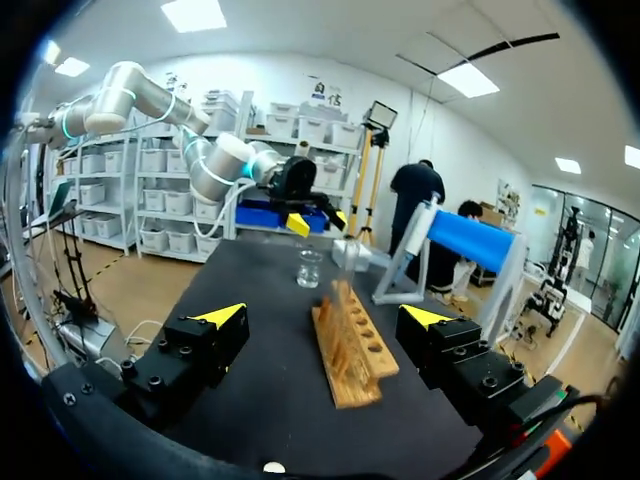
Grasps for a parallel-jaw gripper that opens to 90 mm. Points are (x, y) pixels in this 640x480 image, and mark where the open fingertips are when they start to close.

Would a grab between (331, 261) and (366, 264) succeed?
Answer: Yes

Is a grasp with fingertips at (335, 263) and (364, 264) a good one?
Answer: Yes

